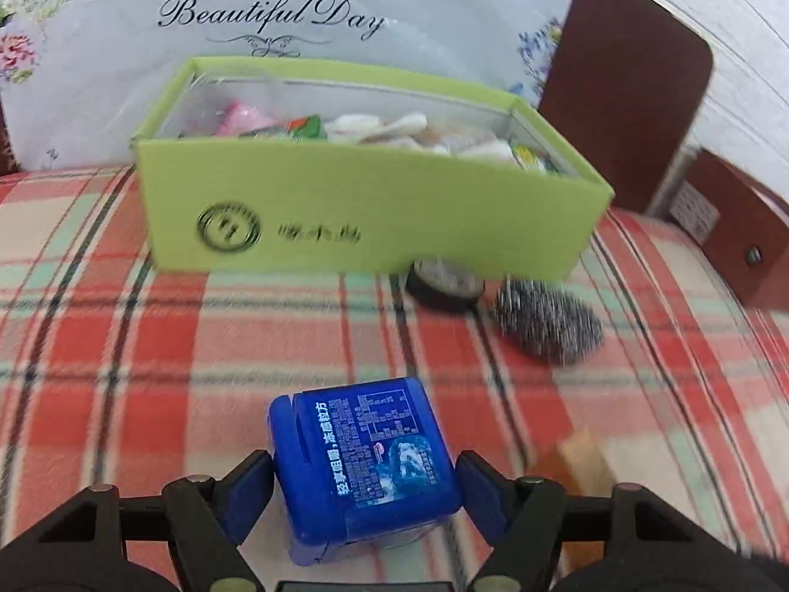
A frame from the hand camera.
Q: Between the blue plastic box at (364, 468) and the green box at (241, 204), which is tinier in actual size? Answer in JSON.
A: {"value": "blue plastic box"}
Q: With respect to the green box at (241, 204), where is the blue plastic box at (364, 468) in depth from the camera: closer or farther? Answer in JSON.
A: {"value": "closer"}
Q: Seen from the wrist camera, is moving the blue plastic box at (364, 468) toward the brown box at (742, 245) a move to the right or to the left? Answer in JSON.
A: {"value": "right"}
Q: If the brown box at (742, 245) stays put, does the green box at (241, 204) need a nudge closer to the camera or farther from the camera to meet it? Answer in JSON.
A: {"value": "farther"}
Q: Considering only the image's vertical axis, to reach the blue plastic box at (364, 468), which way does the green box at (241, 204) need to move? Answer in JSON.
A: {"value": "down"}
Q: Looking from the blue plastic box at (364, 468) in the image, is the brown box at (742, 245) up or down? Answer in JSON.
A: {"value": "up"}
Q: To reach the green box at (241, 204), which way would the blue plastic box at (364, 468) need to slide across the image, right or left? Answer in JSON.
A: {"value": "left"}
